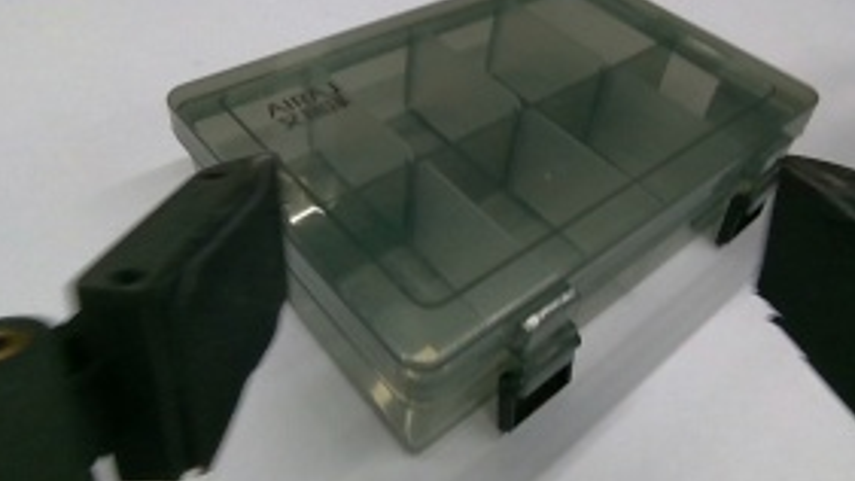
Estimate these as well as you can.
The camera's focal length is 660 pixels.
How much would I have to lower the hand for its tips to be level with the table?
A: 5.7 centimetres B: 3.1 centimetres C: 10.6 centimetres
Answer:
C
